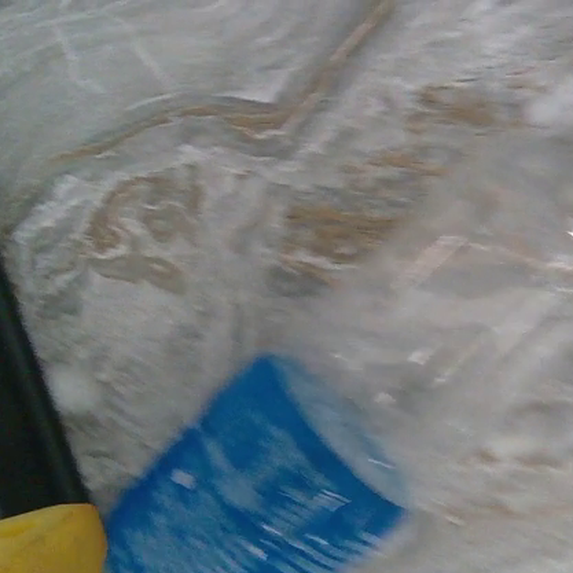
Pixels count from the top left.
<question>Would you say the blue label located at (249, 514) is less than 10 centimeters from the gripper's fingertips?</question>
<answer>yes</answer>
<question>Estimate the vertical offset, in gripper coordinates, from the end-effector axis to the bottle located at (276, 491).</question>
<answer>down 2.2 centimeters</answer>
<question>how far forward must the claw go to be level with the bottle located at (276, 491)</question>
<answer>3.4 centimeters</answer>
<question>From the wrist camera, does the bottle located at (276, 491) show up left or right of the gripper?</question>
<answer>left</answer>
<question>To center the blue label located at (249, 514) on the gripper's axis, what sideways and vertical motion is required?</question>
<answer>left 2.9 centimeters; down 2.7 centimeters</answer>
